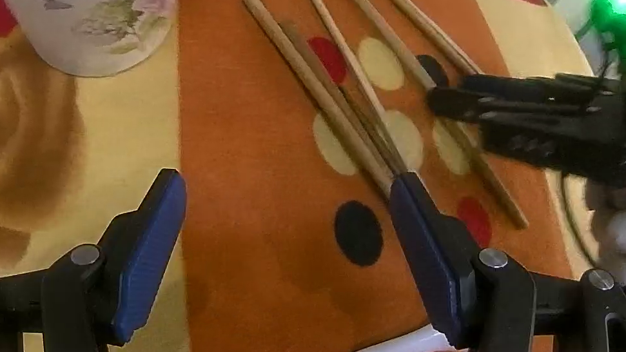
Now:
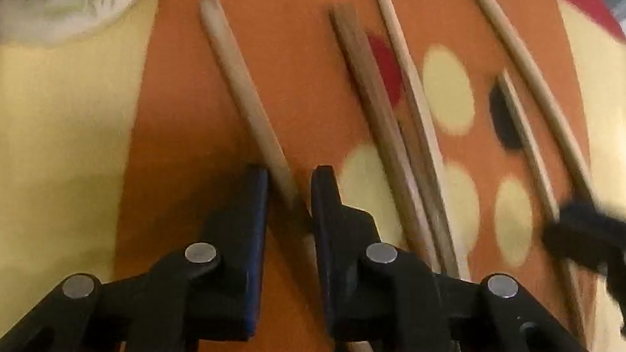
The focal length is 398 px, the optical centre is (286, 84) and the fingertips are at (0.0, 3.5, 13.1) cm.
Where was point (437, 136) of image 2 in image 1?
[377, 95]
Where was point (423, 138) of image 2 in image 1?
[367, 97]
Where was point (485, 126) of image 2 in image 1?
[414, 82]
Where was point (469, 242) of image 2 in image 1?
[418, 161]
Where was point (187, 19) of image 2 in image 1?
[198, 46]
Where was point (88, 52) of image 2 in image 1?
[140, 75]
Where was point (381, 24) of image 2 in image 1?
[324, 29]
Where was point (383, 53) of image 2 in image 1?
[328, 48]
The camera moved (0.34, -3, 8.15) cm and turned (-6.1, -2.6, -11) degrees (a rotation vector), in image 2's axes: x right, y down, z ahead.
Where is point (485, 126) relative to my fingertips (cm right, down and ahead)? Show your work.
In image 1: (414, 82)
Lens distortion: noticeable, but triangulation still works here
Without the rotation = (414, 82) rotated by (6.1, 2.6, 11) degrees = (437, 66)
Parallax in y = 66 - 126 = -60 px
Pixels from centre = 66 - 84 = -18 px
Depth = (focal length * move down - pixels from centre * move ahead) / parallax = (398 * (-3) - (-18) * 8.15) / (-60) = (-1194 - (-146.7)) / (-60) = -1047.3 / (-60) = 17.5 cm
Right of the camera ~ 9.6 cm
Down from the camera ~ 2.0 cm
Offset = (right, down, depth) - fingertips = (9.6, 2.0, 17.5) - (0.0, 3.5, 13.1) = (9.6, -1.5, 4.4) cm
Would closing now pinch that exact spot? no
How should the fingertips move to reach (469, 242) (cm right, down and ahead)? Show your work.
In image 1: (418, 161)
Lens distortion: too large to triangulate
Depth ~ 14.6 cm
Right of the camera ~ 7.7 cm
Down from the camera ~ 6.7 cm
Offset = (right, down, depth) - fingertips = (7.7, 6.7, 14.6) - (0.0, 3.5, 13.1) = (7.7, 3.2, 1.5) cm
Would closing now pinch that exact spot? no
